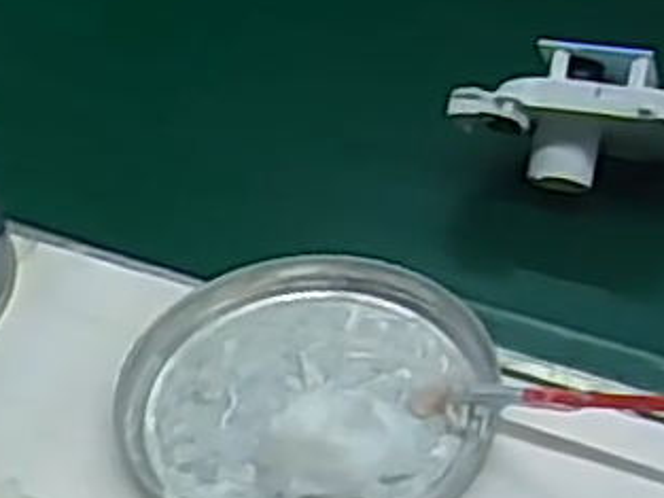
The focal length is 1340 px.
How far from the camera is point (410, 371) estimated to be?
1.582ft

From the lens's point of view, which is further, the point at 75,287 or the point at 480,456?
the point at 75,287

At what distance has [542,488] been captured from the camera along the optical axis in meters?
0.438

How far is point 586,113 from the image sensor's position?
518 mm

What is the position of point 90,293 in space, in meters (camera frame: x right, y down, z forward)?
(-0.091, 0.017, 0.512)

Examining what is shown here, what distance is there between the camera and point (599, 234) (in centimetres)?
58.5

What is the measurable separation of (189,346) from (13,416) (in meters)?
0.066

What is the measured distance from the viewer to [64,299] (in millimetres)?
514

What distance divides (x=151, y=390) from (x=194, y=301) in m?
0.039

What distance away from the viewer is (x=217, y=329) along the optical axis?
50.1 centimetres

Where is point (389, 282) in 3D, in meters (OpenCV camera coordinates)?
(0.022, 0.013, 0.508)

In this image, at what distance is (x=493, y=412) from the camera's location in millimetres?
458

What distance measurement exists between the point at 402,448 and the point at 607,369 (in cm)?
9.1

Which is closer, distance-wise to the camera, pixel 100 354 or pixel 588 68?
pixel 100 354

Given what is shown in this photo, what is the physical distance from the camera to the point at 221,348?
19.51 inches

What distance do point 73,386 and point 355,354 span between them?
0.331 ft

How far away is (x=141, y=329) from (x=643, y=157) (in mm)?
219

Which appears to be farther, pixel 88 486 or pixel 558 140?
pixel 558 140

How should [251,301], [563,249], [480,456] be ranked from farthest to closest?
[563,249] > [251,301] > [480,456]

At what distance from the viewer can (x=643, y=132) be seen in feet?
1.793

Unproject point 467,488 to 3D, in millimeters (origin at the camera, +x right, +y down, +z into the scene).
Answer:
(45, 79, 441)

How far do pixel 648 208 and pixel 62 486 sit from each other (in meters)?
0.274

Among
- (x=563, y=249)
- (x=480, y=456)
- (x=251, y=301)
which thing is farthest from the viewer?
(x=563, y=249)
